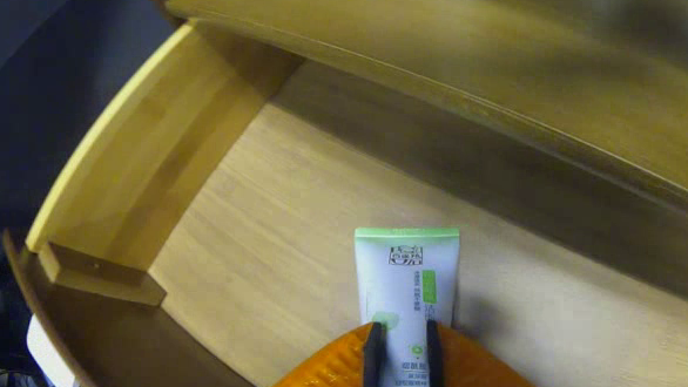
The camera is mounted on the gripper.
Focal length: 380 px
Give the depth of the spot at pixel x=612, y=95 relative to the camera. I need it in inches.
3.6 in

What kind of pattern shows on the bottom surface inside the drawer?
Faint wood grain

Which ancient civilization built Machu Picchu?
The Inca

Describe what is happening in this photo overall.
A gripper with orange and black fingers is reaching into an open wooden drawer. Between its fingers is a white squeeze tube with green details, and nothing else can be seen lying in the drawer. The area outside the drawer on the left is dark.

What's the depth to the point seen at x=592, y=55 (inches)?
3.9 in

